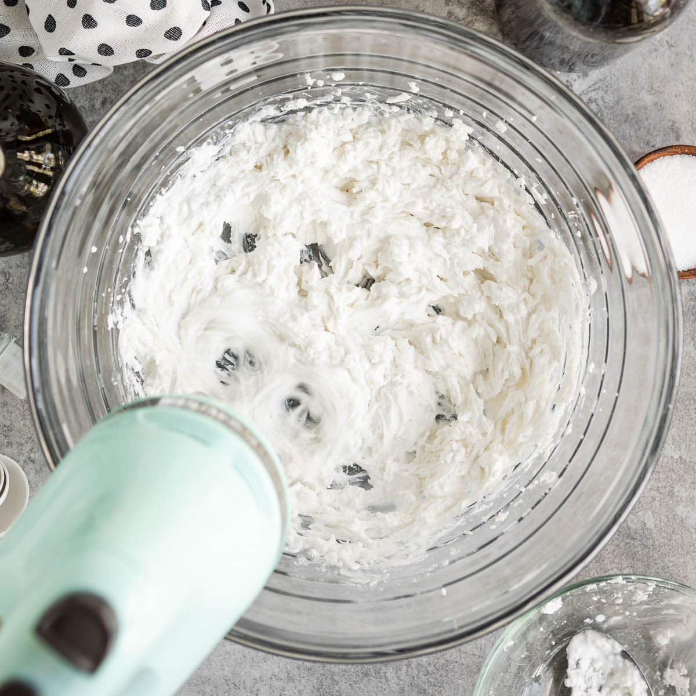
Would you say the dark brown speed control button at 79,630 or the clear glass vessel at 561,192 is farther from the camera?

The clear glass vessel

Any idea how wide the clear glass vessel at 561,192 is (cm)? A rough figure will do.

26cm

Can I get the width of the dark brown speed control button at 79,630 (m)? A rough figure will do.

0.02m

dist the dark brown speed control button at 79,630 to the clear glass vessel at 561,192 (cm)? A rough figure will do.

26cm

